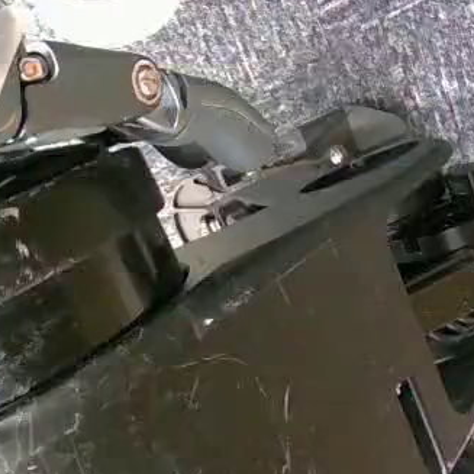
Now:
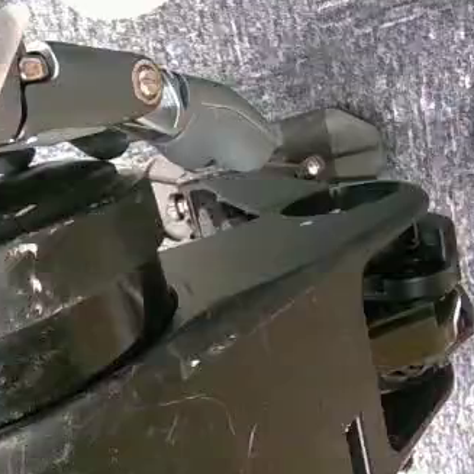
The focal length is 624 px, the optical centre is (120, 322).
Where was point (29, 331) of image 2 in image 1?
[22, 298]
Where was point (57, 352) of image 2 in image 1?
[57, 321]
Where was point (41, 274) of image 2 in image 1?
[26, 239]
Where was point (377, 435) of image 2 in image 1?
[436, 397]
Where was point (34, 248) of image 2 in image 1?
[15, 212]
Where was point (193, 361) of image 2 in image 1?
[206, 320]
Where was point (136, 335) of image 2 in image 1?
[147, 304]
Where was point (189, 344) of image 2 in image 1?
[200, 303]
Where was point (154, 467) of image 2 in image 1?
[178, 434]
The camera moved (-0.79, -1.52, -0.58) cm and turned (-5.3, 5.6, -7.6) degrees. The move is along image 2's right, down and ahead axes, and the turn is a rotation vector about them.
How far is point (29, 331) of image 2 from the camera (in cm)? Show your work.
Match in image 1: (22, 298)
Lens distortion: small
With the camera's turn undone = (22, 298) rotated by (5.3, -5.6, 7.6) degrees = (-35, 222)
Parallax in y = 222 − 331 = -109 px
Pixels from centre = 222 − 322 = -100 px
Depth = (focal length × move down − pixels from centre × move ahead) ÷ parallax = (624 × (-1.52) − (-100) × (-0.58)) ÷ (-109) = (-948.48 − 58) ÷ (-109) = -1006.48 ÷ (-109) = 9.2 cm
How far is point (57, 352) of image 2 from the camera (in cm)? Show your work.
Match in image 1: (57, 321)
Lens distortion: small
With the camera's turn undone = (57, 321) rotated by (5.3, -5.6, 7.6) degrees = (-1, 250)
Parallax in y = 250 − 352 = -102 px
Pixels from centre = 250 − 322 = -72 px
Depth = (focal length × move down − pixels from centre × move ahead) ÷ parallax = (624 × (-1.52) − (-72) × (-0.58)) ÷ (-102) = (-948.48 − 41.76) ÷ (-102) = -990.24 ÷ (-102) = 9.7 cm
